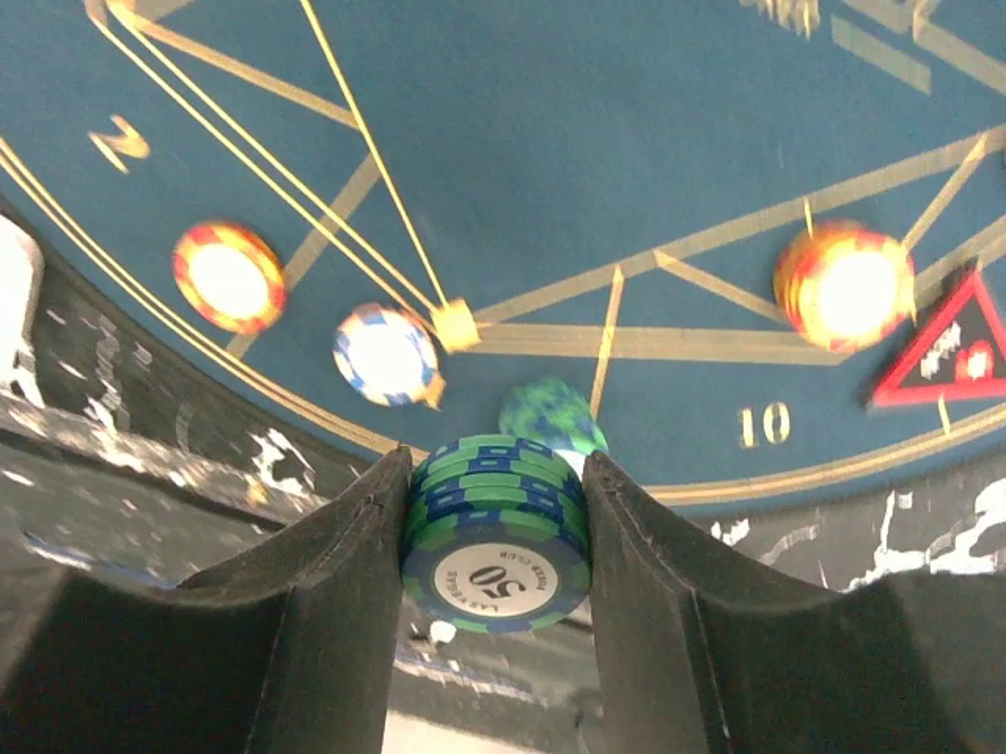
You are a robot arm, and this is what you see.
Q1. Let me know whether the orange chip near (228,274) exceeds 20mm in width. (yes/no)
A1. Yes.

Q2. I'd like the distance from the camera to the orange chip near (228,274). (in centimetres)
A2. 23.7cm.

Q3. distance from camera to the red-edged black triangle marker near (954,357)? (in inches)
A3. 9.8in.

